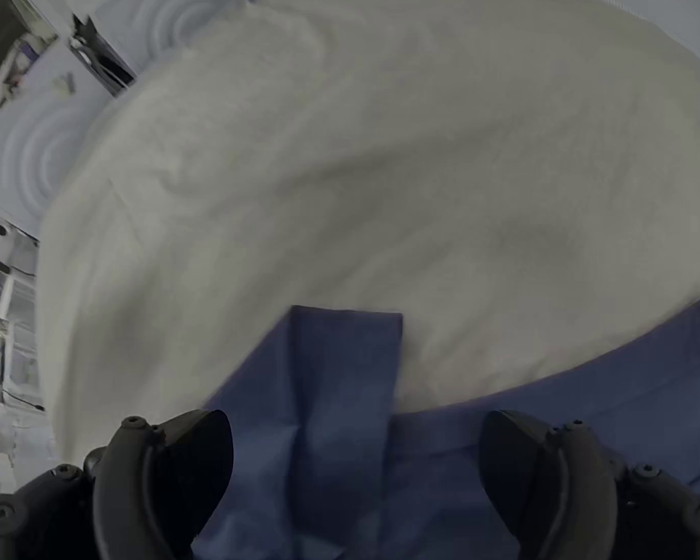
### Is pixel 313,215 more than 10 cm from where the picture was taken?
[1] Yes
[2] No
1

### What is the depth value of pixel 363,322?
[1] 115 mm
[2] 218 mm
1

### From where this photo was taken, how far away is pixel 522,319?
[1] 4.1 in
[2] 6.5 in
1

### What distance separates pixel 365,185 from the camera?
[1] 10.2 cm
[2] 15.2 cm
2

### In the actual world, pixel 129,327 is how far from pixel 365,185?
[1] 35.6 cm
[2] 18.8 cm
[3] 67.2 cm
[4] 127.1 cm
2

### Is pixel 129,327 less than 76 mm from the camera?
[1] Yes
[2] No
2

